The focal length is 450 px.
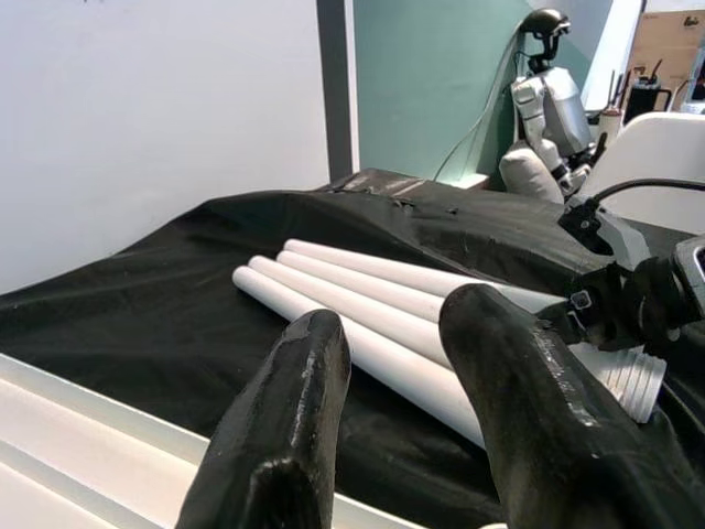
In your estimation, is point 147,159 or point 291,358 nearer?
point 291,358

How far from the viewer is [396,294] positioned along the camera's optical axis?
1.421 feet

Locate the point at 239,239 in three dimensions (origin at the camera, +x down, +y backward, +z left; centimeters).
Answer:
(-3.2, -58.9, 15.6)

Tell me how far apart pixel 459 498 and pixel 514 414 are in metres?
0.242

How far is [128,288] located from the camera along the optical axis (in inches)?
19.79

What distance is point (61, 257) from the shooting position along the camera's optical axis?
58.6 cm

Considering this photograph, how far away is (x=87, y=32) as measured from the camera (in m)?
0.538

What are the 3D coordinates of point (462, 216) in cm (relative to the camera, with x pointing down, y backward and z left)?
(-6.4, -60.8, -14.2)

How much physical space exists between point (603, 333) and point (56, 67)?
63.8cm

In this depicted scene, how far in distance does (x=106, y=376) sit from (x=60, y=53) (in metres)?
0.398

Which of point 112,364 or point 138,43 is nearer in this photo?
point 112,364

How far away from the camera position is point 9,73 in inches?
19.38

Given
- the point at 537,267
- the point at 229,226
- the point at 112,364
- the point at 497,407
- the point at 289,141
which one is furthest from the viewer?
the point at 289,141

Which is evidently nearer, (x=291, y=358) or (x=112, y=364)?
(x=291, y=358)

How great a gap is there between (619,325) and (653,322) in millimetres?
21

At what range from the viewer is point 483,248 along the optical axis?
1.730ft

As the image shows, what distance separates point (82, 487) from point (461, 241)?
434mm

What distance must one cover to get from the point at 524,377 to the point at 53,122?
0.644 m

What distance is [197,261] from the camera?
21.78 inches

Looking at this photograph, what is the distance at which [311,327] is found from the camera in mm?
88

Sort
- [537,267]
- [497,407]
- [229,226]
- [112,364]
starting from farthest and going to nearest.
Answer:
[229,226] → [537,267] → [112,364] → [497,407]

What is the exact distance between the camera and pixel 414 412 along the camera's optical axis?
33.5cm

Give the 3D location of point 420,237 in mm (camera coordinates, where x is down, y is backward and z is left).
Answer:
(-33, -563, -79)
